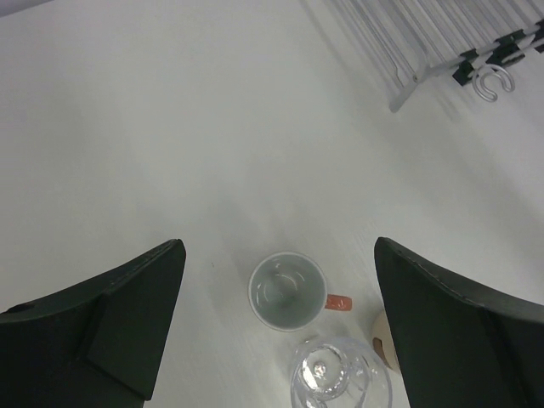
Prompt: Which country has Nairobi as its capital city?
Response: Nairobi is the capital city of Kenya.

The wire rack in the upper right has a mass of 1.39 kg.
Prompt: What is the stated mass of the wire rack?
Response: The stated mass of the wire rack is 1.39 kg.

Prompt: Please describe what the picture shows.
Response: Two dark gripper fingers are positioned above a pale surface holding a grey cup with an orange-brown handle, a clear glass vessel and a partly hidden beige object, with a wire rack in the upper right corner.

Prompt: lateral delta fingertips to the point near (x=287, y=291)
Use cm. Reply in plain English.
Response: The side offset from the fingertips to the point near (x=287, y=291) works out to 1.1cm to the right.

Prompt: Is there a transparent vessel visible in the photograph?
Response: Yes, there is.

Prompt: Along the approach axis only, how far from the fingertips to the point near (x=287, y=291) in cm? Reply in plain English.
Response: The axial distance from the jaws to the point near (x=287, y=291) is 8.1cm.

